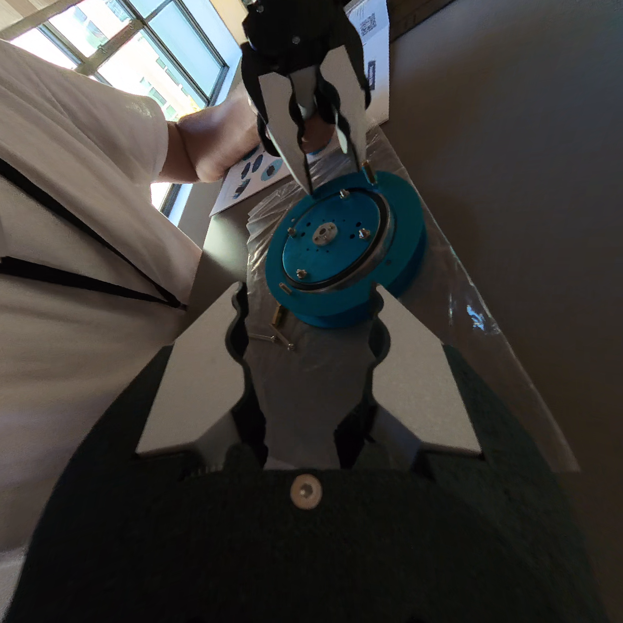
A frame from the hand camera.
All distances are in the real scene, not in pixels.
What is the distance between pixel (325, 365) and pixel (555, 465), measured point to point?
Roughly 0.11 metres.
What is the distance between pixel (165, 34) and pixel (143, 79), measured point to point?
Roughly 1.05 metres.
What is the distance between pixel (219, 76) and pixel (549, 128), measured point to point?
Roughly 4.90 metres.
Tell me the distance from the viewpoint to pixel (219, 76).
Roughly 3.63 metres.
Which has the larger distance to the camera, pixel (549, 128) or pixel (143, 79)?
Pixel (143, 79).
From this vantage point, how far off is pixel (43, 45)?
Roughly 1.80 metres.
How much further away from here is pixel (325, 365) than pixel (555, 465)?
Roughly 0.08 metres.
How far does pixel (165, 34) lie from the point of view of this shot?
Roughly 2.98 metres.
